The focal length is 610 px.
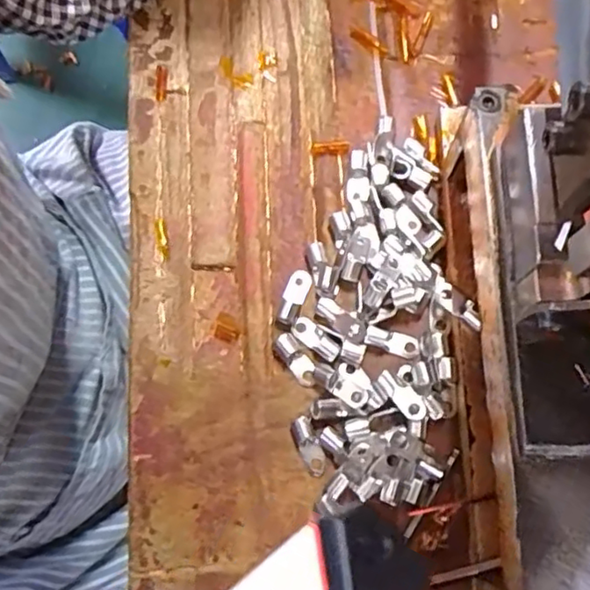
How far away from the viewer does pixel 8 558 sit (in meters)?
0.426

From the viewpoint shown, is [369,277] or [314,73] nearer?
[369,277]

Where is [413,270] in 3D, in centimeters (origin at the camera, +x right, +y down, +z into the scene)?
(6.7, -1.4, 34.1)

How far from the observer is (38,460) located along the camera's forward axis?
1.307 feet

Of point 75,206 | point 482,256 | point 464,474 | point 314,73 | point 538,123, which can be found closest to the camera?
point 538,123

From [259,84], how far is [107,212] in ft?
0.554

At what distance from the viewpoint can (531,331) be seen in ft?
0.807

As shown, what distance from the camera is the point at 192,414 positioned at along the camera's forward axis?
1.097 feet

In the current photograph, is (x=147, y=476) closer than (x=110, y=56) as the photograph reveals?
Yes

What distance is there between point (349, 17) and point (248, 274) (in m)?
0.188

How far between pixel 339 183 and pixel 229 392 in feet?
0.462

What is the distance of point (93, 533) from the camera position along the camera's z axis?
0.449m

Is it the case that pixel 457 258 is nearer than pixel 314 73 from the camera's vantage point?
Yes

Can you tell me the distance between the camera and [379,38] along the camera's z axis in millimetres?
394

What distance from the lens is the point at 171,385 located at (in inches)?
13.28

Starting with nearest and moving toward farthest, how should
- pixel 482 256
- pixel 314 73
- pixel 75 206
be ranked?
pixel 482 256 < pixel 314 73 < pixel 75 206

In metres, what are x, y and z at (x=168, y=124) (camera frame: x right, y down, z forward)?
(-0.079, -0.106, 0.380)

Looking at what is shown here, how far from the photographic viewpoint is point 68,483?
1.321 ft

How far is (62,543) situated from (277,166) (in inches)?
12.16

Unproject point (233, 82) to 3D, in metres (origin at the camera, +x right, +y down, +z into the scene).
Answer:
(-0.039, -0.135, 0.387)

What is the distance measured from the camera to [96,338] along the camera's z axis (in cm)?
42.7

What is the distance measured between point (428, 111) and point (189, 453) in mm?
248

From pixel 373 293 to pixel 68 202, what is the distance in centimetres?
27.2
